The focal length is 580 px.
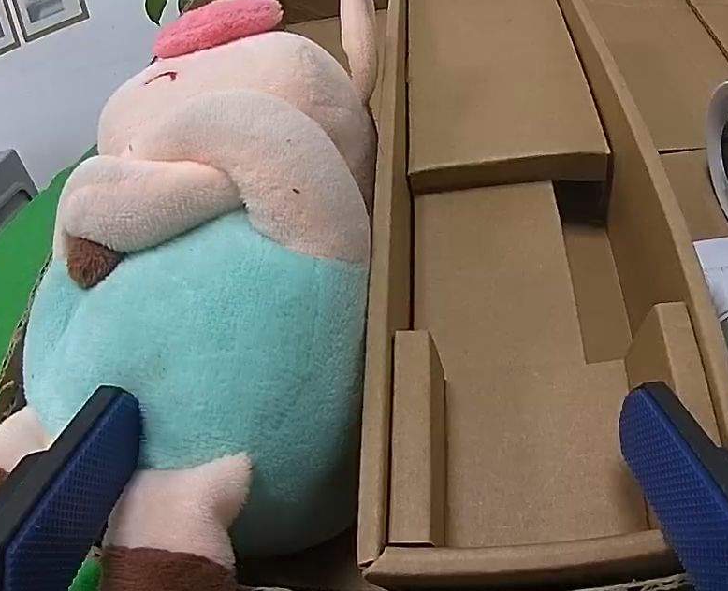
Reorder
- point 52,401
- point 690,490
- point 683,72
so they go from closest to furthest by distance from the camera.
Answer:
point 690,490
point 52,401
point 683,72

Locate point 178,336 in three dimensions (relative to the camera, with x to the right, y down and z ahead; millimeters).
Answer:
(-36, 8, 107)

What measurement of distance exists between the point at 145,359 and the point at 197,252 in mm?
24

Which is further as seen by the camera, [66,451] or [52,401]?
[52,401]

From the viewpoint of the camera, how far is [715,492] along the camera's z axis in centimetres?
7.1

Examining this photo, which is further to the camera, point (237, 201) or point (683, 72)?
point (683, 72)

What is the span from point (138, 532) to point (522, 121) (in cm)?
15.4

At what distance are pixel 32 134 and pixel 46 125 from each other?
60mm

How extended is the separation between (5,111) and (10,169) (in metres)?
0.234

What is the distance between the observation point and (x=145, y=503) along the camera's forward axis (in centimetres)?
9.7

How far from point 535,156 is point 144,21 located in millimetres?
1181

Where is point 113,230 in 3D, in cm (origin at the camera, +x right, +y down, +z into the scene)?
(-5.2, -1.2, 11.0)

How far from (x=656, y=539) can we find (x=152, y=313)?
0.342 feet

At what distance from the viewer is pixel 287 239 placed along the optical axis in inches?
4.57

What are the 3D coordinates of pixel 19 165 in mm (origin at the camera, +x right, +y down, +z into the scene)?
(-824, -283, 1160)

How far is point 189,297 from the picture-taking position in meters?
0.109

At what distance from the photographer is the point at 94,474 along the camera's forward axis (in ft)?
0.289

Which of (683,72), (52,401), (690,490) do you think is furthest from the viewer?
(683,72)

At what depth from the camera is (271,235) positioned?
0.116 m

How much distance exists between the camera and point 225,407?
106 mm

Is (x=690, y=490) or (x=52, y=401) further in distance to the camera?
(x=52, y=401)

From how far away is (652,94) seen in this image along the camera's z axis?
0.225m

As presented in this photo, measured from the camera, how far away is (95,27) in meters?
1.081
